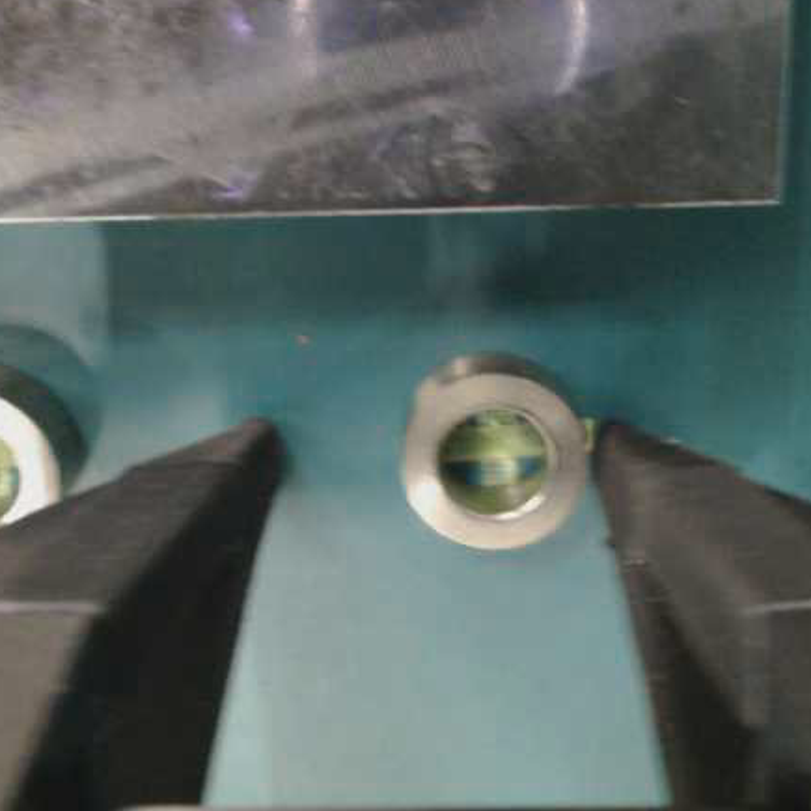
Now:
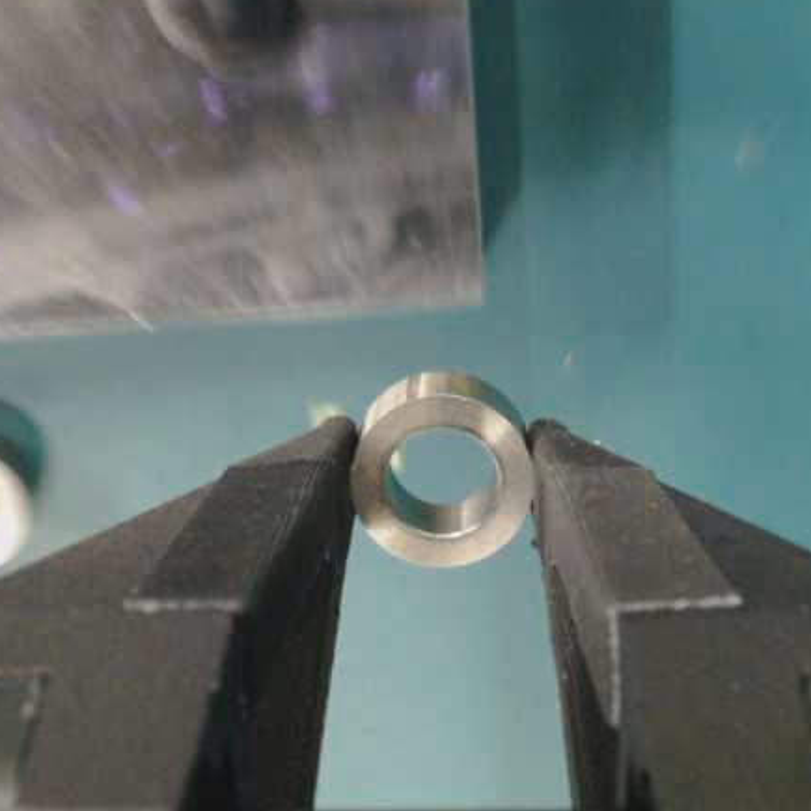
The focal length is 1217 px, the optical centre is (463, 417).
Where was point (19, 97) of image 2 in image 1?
out of view
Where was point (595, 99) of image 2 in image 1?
out of view
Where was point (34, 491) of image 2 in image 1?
[79, 462]
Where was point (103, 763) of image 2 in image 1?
on the gripper
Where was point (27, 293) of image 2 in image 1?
[94, 161]
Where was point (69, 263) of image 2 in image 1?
[161, 118]
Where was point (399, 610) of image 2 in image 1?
[579, 654]
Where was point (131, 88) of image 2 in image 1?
out of view
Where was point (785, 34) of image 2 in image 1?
out of view
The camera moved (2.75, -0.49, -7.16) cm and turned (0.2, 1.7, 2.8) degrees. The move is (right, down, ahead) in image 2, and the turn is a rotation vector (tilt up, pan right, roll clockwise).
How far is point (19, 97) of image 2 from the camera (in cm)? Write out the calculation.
Same point in image 1: out of view, so can't triangulate
Depth by eye ≈ 19.5 cm
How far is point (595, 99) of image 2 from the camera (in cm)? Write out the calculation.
Same point in image 1: out of view, so can't triangulate
Depth by eye ≈ 22.4 cm
